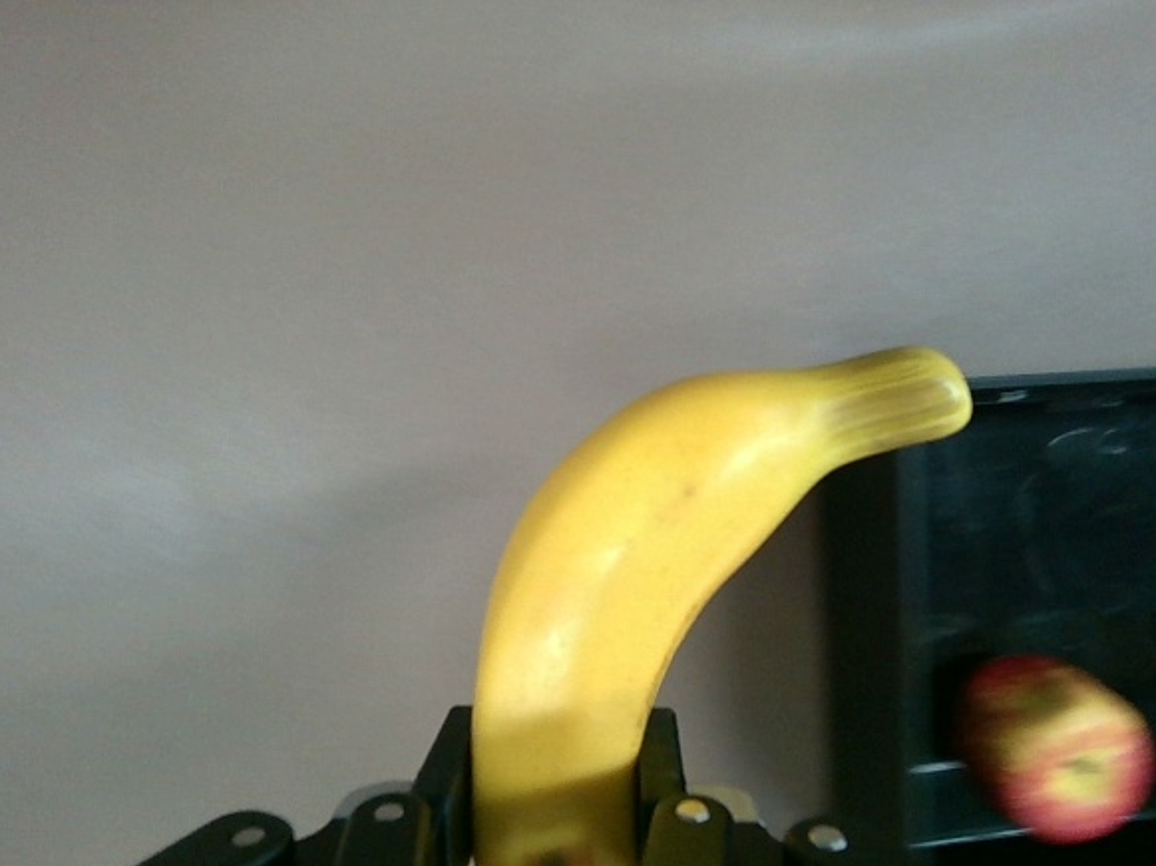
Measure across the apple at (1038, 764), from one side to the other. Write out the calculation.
Physical size ≈ 7.0 cm
Edges: (1003, 812), (1100, 681)
Size in pixels = √((1100 − 1003)² + (812 − 681)²) = 163 px
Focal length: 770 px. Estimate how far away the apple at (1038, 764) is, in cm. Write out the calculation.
Distance from the camera = focal length × physical size ÷ size in pixels = 770 × 7.0 ÷ 163 = 33.1 cm
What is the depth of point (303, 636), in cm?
34.1
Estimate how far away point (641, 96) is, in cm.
33.5
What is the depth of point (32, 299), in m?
0.316
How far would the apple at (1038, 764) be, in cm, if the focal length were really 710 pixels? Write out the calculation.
Distance from the camera = focal length × physical size ÷ size in pixels = 710 × 7.0 ÷ 163 = 30.5 cm
